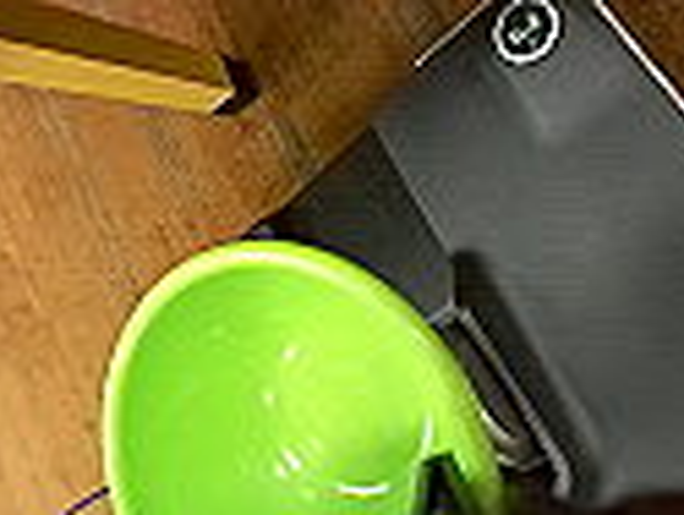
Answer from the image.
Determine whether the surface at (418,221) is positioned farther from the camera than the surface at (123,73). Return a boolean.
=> False
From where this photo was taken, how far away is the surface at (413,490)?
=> 15.4 cm.
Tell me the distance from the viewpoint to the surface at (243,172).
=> 97.7 cm.
